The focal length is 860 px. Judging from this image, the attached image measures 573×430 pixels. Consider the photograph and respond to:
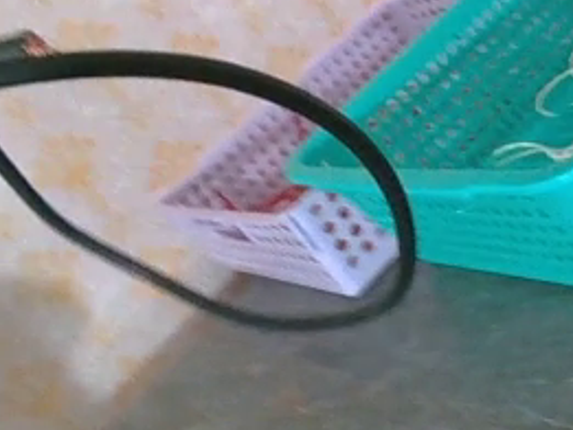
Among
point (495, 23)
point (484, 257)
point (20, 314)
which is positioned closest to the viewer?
point (484, 257)

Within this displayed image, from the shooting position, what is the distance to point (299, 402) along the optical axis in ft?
1.716

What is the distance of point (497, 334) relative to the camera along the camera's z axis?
453 millimetres

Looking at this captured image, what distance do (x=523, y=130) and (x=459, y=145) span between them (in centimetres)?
5.5

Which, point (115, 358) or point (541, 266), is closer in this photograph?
point (541, 266)

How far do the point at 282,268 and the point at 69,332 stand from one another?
20.8 cm

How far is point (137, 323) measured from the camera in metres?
0.762

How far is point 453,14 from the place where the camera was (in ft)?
1.948

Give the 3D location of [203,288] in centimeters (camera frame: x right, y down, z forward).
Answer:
(-7.3, 6.6, 78.9)

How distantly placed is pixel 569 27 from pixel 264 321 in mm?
315

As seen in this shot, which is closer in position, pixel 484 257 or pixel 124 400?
pixel 484 257

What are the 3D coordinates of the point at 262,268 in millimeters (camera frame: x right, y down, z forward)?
(-17, 42, 679)

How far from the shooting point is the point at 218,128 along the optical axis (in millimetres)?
788

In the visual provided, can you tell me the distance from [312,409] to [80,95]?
35.9 centimetres

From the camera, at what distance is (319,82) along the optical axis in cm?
81.9

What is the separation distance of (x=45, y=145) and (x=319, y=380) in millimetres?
327

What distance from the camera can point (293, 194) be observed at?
2.595ft

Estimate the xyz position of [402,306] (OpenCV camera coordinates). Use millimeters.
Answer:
(74, 57, 536)

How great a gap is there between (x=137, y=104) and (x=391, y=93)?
0.881 feet

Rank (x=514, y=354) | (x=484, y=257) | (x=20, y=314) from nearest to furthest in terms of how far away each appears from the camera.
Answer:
(x=514, y=354) → (x=484, y=257) → (x=20, y=314)

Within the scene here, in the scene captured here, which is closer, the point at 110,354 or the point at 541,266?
the point at 541,266

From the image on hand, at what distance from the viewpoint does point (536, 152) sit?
572mm

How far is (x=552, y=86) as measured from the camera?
61.3 cm
